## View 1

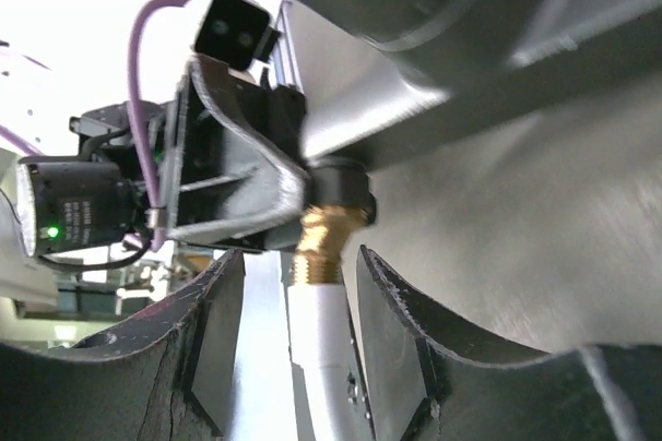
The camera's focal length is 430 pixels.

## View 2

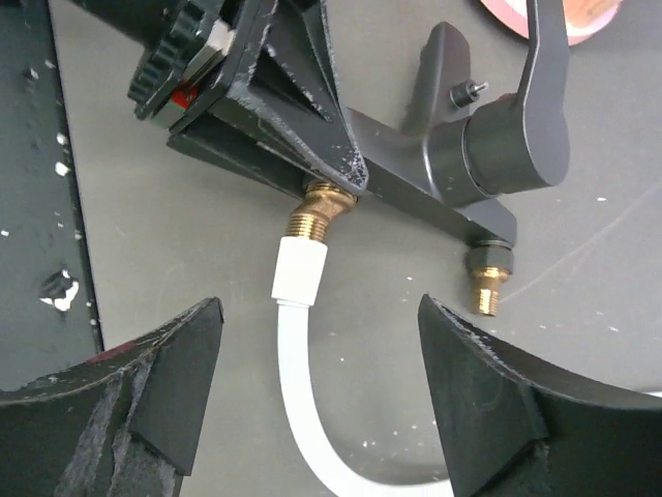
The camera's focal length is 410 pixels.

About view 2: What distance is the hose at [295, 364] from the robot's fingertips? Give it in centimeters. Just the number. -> 4.2
